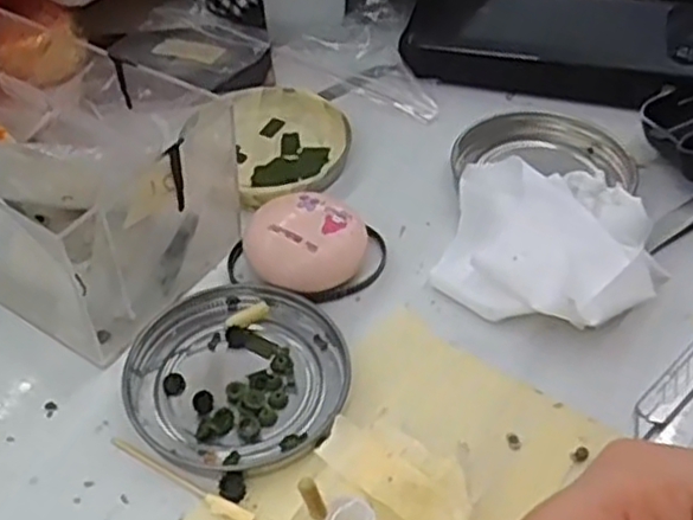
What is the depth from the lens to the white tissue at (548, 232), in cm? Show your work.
Edges: (429, 274), (667, 274)
True span across the view ≈ 9.5 cm
Span in pixels = 667 - 429 = 238 px
Focal length ≈ 830 px
Depth = focal length × true span / span in pixels = 830 × 9.5 / 238 = 33.1 cm
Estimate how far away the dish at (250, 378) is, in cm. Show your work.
Edges: (121, 378), (350, 378)
True span across the view ≈ 8.3 cm
Span in pixels = 350 - 121 = 229 px
Depth = focal length × true span / span in pixels = 830 × 8.3 / 229 = 30.1 cm
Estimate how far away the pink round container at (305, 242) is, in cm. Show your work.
Edges: (242, 242), (368, 242)
True span across the view ≈ 5.1 cm
Span in pixels = 368 - 242 = 126 px
Depth = focal length × true span / span in pixels = 830 × 5.1 / 126 = 33.6 cm
